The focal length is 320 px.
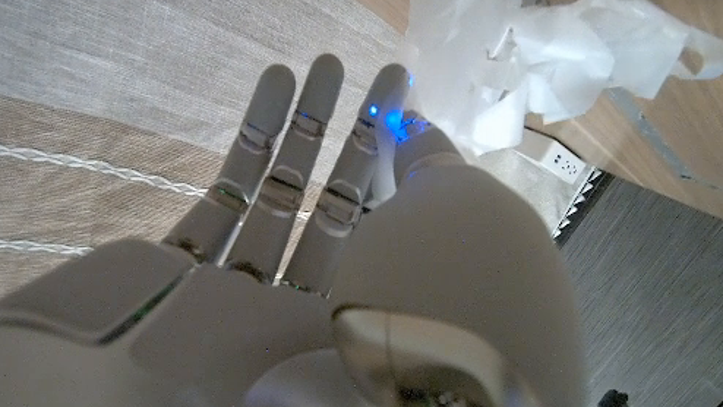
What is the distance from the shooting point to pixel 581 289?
1.612 meters

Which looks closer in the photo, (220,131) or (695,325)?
(220,131)

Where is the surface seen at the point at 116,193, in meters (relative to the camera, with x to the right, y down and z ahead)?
(-0.296, -0.010, 0.378)

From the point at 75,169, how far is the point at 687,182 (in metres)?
0.733

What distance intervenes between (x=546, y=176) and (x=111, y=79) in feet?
2.613

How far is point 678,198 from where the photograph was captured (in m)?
0.543

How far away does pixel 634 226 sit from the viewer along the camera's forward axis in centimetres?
149.6

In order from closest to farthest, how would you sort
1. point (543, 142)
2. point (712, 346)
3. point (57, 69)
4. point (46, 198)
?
point (57, 69), point (46, 198), point (543, 142), point (712, 346)

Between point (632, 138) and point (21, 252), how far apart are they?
0.705 metres

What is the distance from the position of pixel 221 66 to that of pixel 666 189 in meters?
0.664

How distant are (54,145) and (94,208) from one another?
0.075 meters

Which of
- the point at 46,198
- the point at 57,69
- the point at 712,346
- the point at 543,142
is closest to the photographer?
the point at 57,69

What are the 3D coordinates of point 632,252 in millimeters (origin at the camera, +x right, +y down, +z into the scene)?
(1193, 202, 1496)

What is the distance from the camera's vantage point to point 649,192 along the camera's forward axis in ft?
4.819

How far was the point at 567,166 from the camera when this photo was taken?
2.204 feet

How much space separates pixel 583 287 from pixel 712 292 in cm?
41.3

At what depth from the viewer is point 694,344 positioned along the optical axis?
135.9 cm

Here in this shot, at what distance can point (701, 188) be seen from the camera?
0.417 metres

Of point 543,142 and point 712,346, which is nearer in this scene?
point 543,142

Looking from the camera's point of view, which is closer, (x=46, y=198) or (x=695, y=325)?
(x=46, y=198)

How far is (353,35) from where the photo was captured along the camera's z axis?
1.393 feet

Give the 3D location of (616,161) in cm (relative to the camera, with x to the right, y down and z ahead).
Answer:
(39.3, -5.9, 52.4)

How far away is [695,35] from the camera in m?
0.168
